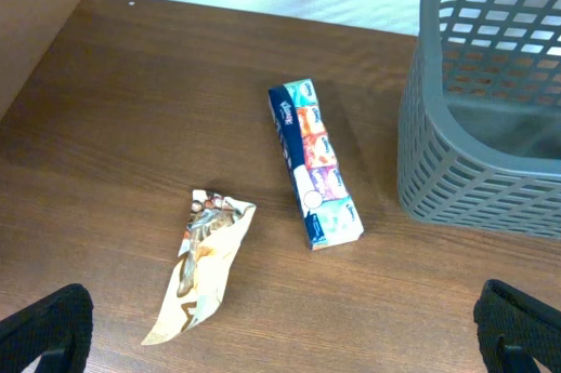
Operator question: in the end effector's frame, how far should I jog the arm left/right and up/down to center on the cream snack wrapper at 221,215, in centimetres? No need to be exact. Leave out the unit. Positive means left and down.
[11, 18]
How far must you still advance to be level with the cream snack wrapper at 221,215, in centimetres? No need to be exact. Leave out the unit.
34
